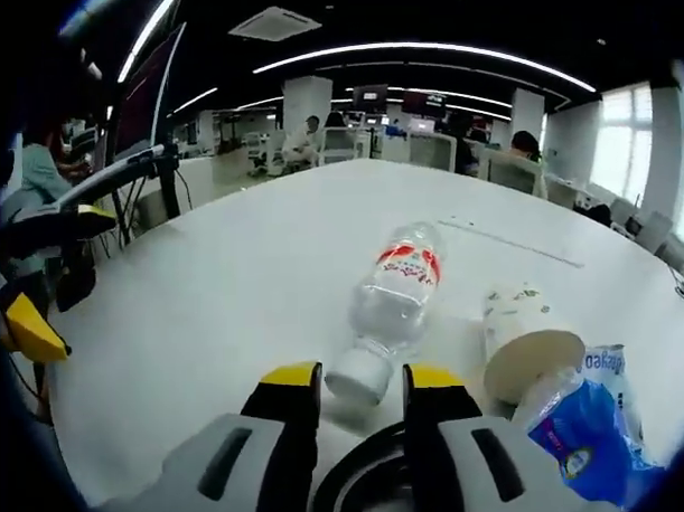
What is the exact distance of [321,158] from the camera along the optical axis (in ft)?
8.830

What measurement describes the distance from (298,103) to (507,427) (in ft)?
19.986

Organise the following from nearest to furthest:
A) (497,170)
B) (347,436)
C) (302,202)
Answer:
(347,436), (302,202), (497,170)

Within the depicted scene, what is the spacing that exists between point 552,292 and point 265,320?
318 mm

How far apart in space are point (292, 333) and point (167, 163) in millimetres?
502

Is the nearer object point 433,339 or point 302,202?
point 433,339

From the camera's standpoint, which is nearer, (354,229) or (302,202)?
(354,229)

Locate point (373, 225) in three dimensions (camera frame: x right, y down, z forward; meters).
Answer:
(0.046, -0.046, 0.346)

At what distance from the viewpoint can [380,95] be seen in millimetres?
2807

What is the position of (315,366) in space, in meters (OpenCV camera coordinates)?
(-0.013, 0.050, 0.098)

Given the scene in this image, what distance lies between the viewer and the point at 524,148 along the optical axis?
117.3cm

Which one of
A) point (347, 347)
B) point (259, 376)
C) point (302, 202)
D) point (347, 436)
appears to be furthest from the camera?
point (302, 202)

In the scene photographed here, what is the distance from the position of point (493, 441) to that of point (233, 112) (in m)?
6.197

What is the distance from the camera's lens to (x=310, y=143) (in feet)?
9.501

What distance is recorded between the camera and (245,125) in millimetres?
4710

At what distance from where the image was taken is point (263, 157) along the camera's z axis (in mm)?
3801

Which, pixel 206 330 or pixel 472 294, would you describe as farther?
pixel 472 294

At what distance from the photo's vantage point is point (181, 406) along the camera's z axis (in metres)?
0.106

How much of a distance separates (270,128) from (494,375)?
6.094 meters

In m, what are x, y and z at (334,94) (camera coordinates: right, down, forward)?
(-0.270, -4.091, 4.954)

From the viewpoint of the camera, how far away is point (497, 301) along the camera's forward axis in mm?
125

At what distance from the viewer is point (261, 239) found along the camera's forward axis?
304 mm

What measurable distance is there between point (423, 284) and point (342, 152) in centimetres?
295.0
